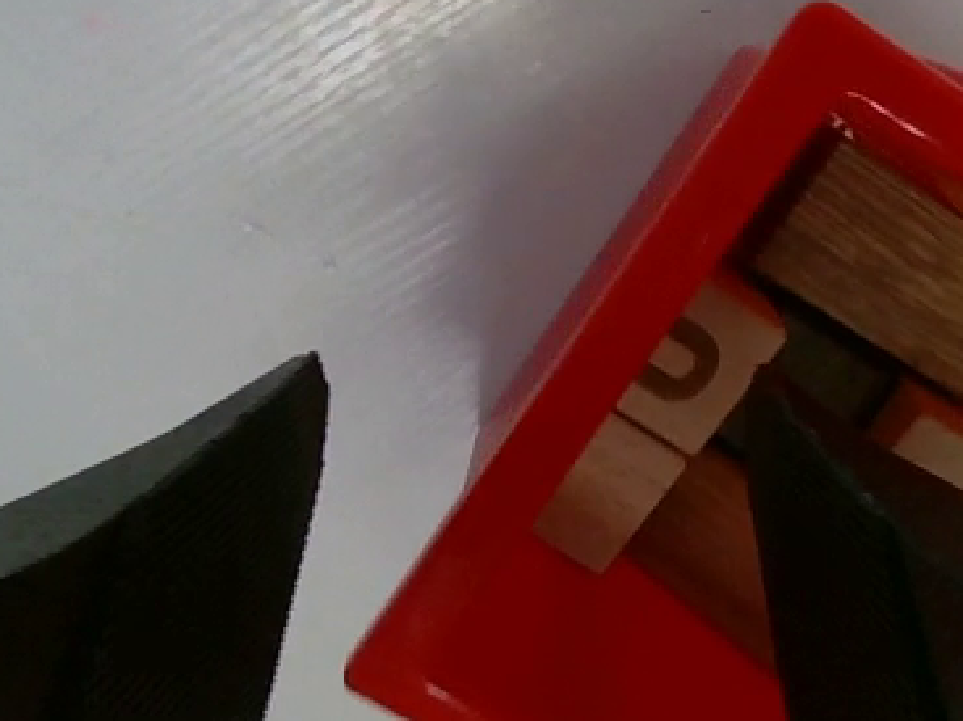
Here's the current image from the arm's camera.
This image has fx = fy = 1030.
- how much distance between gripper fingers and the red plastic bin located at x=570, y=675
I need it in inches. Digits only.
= 2.2
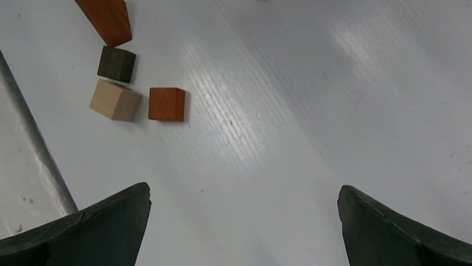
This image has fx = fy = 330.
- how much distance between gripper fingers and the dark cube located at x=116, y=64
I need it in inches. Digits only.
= 9.2
